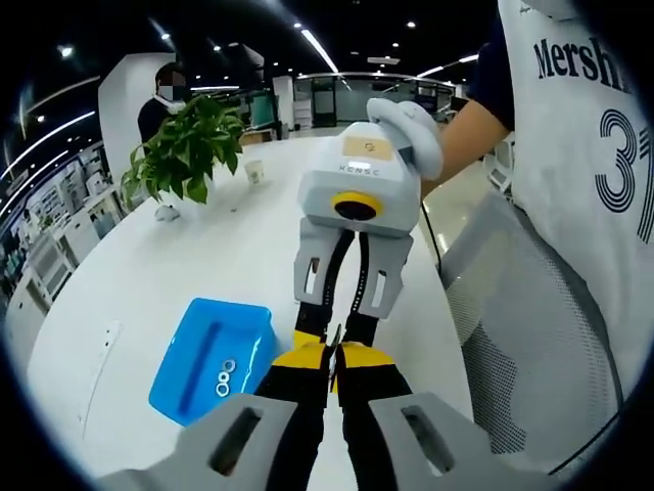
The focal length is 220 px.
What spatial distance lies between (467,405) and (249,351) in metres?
0.282

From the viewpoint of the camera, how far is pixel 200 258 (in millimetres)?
406

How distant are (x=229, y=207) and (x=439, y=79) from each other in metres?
6.458

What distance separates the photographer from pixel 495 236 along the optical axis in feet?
0.813

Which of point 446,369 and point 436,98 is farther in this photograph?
point 436,98

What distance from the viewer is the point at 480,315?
9.64 inches

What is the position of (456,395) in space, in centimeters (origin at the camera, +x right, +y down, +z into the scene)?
(14.8, 17.4, 17.5)

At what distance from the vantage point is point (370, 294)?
0.147 meters

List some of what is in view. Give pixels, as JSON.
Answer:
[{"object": "tweezers", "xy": [333, 353]}]

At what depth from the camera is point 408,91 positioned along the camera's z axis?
14.628ft

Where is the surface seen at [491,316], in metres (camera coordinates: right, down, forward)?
(0.221, 0.096, 0.225)

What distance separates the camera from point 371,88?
4.648 meters

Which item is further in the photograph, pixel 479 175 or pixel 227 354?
pixel 479 175

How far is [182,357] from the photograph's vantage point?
19.9 cm

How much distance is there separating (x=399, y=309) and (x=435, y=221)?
1913 millimetres

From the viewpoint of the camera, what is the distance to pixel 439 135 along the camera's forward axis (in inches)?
4.20

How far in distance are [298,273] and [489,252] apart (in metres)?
0.277

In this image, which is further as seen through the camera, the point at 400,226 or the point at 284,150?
the point at 284,150
